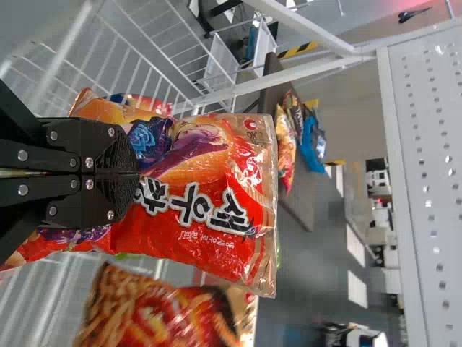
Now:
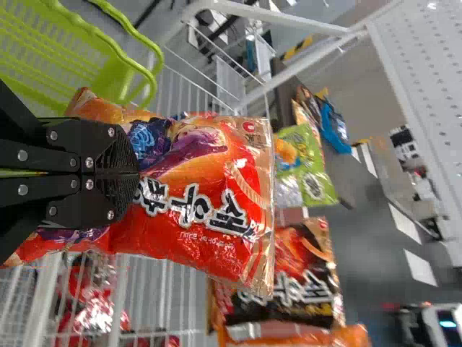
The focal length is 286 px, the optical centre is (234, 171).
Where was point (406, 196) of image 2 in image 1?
[364, 220]
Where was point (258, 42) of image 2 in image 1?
[262, 31]
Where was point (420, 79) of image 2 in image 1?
[425, 148]
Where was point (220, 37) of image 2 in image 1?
[225, 13]
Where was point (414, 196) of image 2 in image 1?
[371, 223]
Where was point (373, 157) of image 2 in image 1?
[344, 177]
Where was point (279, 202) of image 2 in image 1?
hidden
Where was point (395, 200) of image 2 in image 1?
[353, 222]
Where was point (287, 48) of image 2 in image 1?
[290, 47]
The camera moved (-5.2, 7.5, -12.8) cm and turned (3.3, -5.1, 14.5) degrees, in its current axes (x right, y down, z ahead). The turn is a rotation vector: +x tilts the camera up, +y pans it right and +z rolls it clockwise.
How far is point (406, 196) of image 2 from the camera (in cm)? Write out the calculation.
Match in image 1: (364, 220)
Lens distortion: small
Without the rotation = (364, 220) rotated by (-3.3, 5.1, -14.5) degrees = (408, 200)
Parallax in y = 200 - 196 = 4 px, too small to triangulate
Depth by eye ~ 635.7 cm
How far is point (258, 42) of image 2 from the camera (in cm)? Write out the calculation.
Match in image 1: (262, 31)
Lens distortion: small
Without the rotation = (262, 31) rotated by (-3.3, 5.1, -14.5) degrees = (253, 44)
Parallax in x = 253 - 258 = -5 px, too small to triangulate
Depth by eye ~ 228.5 cm
